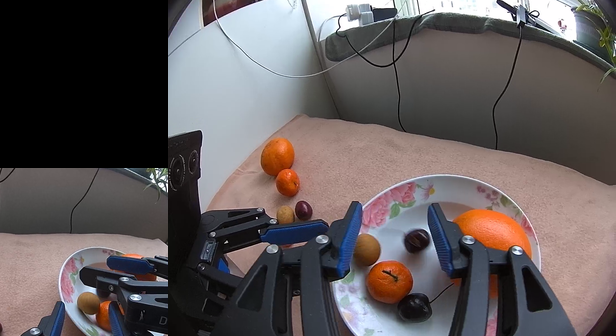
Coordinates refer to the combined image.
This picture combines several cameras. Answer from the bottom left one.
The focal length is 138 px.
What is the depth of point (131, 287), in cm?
9.1
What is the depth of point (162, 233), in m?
0.706
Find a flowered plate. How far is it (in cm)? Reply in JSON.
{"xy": [65, 282], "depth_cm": 17.1}
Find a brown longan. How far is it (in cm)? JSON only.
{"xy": [88, 302], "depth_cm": 14.7}
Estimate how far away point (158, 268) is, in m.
0.147
